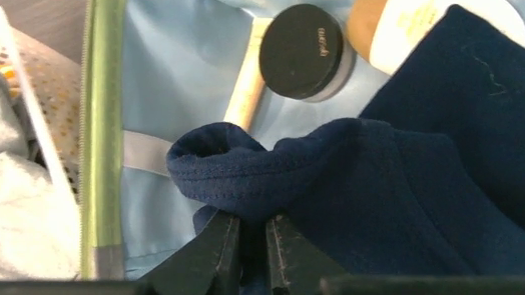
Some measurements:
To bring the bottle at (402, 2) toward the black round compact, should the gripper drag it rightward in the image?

no

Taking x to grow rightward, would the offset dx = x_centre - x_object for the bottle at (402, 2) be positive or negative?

negative

